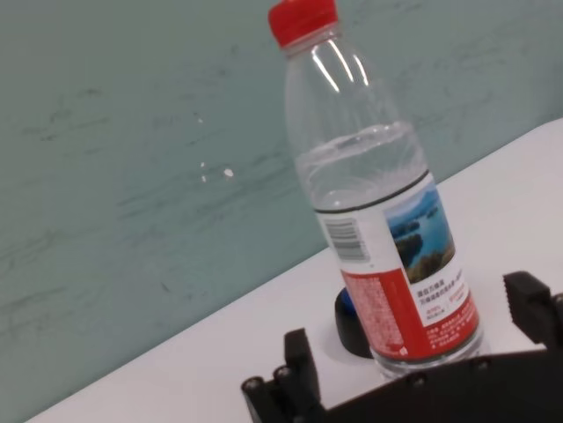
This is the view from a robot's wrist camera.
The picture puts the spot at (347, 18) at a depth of 58.2 centimeters.
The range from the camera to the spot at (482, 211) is 53.5 centimeters.
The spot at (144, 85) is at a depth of 49.6 centimeters.
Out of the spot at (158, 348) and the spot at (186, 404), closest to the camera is the spot at (186, 404).
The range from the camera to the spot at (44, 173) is 46.7 centimeters.
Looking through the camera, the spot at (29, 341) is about 47.7 centimeters away.
